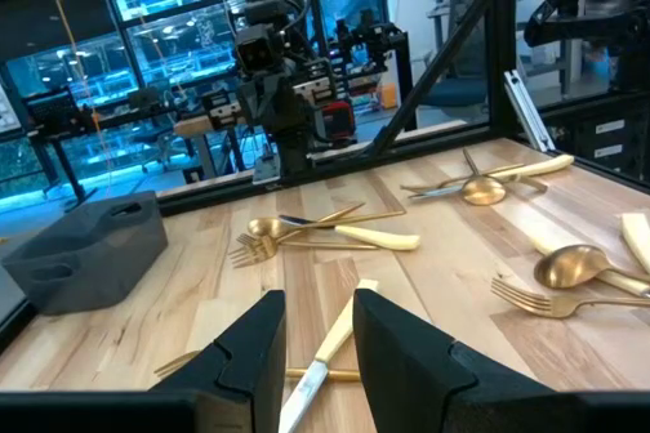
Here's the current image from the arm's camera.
**If the photo is rotated 180 degrees, on which side of the thin fork near 557,307 does the handle near 341,330 appear, left or right?**
Right.

**If this image were rotated a full 360 degrees, on which side of the handle near 341,330 would the spoon near 575,263 be, left or right?**
Right.

**Camera's view: is leftward or rightward the way to push the knife near 297,405 so it ends up touching the spoon near 575,263?**
Rightward.

**To start with the rightmost of the two items in the image, which should the arm pick up, the knife near 297,405 or the thin fork near 557,307?**
The thin fork.

